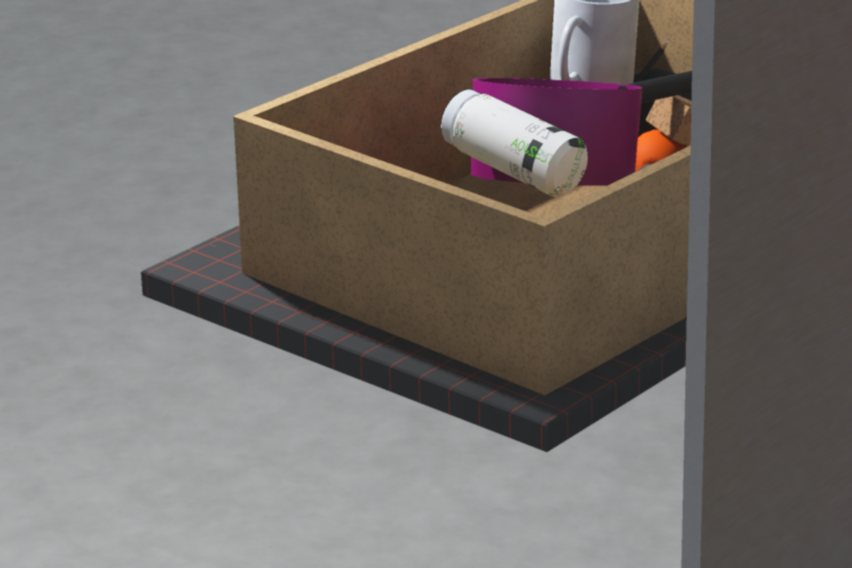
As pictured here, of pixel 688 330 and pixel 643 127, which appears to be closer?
pixel 688 330

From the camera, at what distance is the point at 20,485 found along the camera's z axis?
3.969 meters

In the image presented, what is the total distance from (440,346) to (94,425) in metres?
1.655

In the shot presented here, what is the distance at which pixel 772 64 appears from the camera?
2226mm

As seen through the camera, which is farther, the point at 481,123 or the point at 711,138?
the point at 481,123

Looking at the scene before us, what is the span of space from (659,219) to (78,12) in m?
3.406

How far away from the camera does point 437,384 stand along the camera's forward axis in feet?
8.252

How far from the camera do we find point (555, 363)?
2.486 m

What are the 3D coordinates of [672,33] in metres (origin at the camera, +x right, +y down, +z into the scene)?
(0.273, -0.278, 3.021)

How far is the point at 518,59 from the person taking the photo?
2946 mm

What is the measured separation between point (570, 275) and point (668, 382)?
1773 millimetres

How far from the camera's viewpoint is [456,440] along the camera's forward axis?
4.063 m

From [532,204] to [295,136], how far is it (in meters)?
0.350

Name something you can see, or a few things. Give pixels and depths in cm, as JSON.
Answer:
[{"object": "mug", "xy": [595, 41], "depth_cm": 286.6}]

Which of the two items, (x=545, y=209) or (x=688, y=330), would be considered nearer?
(x=688, y=330)

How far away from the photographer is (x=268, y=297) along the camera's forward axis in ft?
8.806

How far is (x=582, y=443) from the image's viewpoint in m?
4.047

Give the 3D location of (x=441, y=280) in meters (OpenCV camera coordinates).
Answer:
(0.014, -0.003, 2.533)
